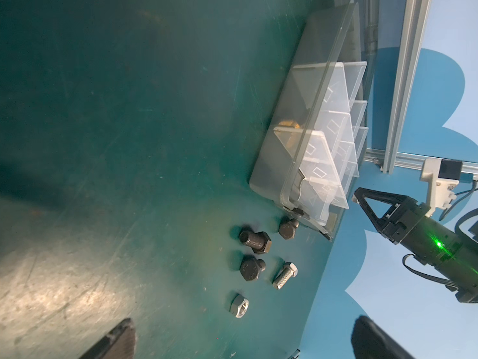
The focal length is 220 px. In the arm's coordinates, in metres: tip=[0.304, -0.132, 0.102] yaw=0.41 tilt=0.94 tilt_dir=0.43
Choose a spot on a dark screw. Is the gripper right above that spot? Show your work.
Dark screw: pixel (256, 240)
Going straight down, the gripper lands at: (138, 237)
Offset right in the image ≈ 0.116 m
Offset up in the image ≈ -0.070 m
Image right, in the arm's axes = (cos(yaw), sin(yaw)) = (cos(0.41), sin(0.41)) = (0.917, 0.399)
Image up, in the arm's axes = (-sin(yaw), cos(yaw)) = (-0.399, 0.917)
Move = offset right × image right + offset up × image up = 0.116 × (0.917, 0.399) + (-0.070) × (-0.399, 0.917) = (0.134, -0.018) m
Goal = tip + move = (0.304, -0.132) + (0.134, -0.018) = (0.438, -0.150) m
Length of the move = √(0.134² + (-0.018)²) = 0.135 m
Lined up (within 0.02 m)? 0.135 ≥ 0.02, so no
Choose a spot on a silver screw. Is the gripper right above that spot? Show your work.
Silver screw: pixel (289, 272)
Going straight down, the gripper lands at: (138, 237)
Offset right in the image ≈ 0.213 m
Offset up in the image ≈ -0.193 m
Image right, in the arm's axes = (cos(yaw), sin(yaw)) = (cos(0.41), sin(0.41)) = (0.917, 0.399)
Image up, in the arm's axes = (-sin(yaw), cos(yaw)) = (-0.399, 0.917)
Move = offset right × image right + offset up × image up = 0.213 × (0.917, 0.399) + (-0.193) × (-0.399, 0.917) = (0.272, -0.092) m
Goal = tip + move = (0.304, -0.132) + (0.272, -0.092) = (0.576, -0.224) m
Length of the move = √(0.272² + (-0.092)²) = 0.287 m
Lined up (within 0.02 m)? 0.287 ≥ 0.02, so no
